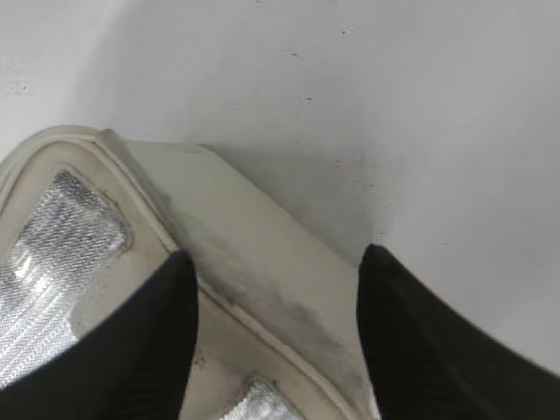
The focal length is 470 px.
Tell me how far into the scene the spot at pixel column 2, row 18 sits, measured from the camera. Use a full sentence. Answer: The estimated depth of the spot at pixel column 2, row 18 from the camera is 30.8 centimetres.
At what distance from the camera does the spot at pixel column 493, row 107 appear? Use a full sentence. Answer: In this image, the depth of the spot at pixel column 493, row 107 is roughly 23.8 centimetres.
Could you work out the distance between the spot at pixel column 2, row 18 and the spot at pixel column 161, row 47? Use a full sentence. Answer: The real-world distance between the spot at pixel column 2, row 18 and the spot at pixel column 161, row 47 is approximately 11.6 centimetres.
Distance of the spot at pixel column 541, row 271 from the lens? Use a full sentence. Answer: From where the picture was taken, the spot at pixel column 541, row 271 is about 24.2 centimetres away.
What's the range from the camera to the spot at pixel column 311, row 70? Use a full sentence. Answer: Looking through the camera, the spot at pixel column 311, row 70 is about 26.1 centimetres away.
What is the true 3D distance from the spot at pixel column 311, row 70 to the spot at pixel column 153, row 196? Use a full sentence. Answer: A straight line from the spot at pixel column 311, row 70 to the spot at pixel column 153, row 196 would be 13.4 centimetres long.
